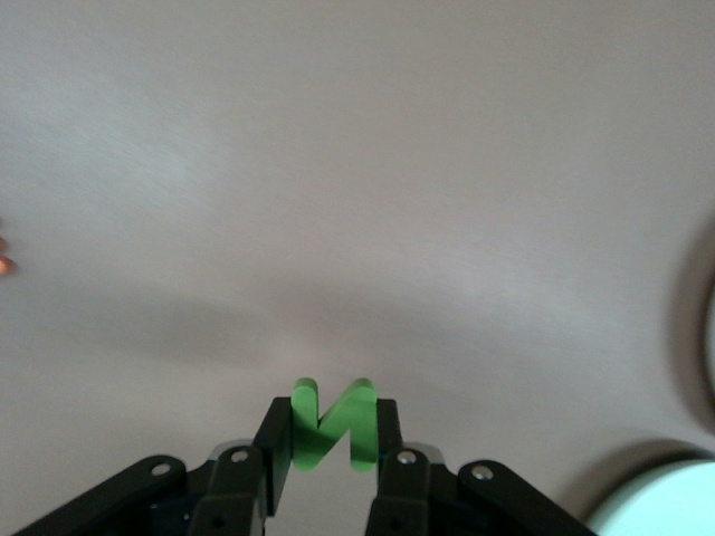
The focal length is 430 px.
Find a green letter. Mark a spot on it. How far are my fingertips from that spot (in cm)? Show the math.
Where the fingertips would meet: at (333, 436), depth: about 16.4 cm
Green letter: at (353, 413), depth: about 14.6 cm
Ahead = object depth - fingertip depth = 14.6 - 16.4 = -1.8 cm
Right of the fingertips: about 0.8 cm
Down from the fingertips: about -1.5 cm
Total distance = sqrt(ahead^2 + right^2 + down^2) = sqrt((-1.8)^2 + 0.8^2 + (-1.5)^2) = 2.5 cm
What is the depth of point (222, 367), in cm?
23.4
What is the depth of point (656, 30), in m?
0.268
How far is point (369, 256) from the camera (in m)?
0.244
